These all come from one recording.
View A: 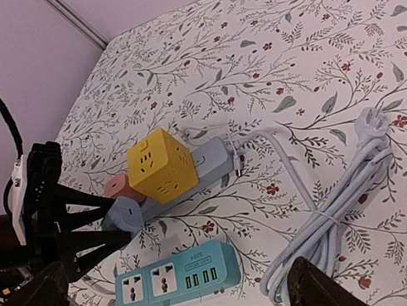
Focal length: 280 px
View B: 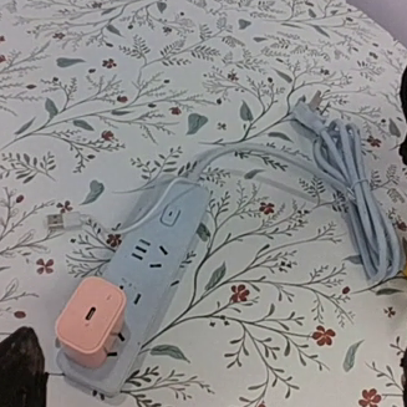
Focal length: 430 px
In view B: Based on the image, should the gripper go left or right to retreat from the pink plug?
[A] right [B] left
[A]
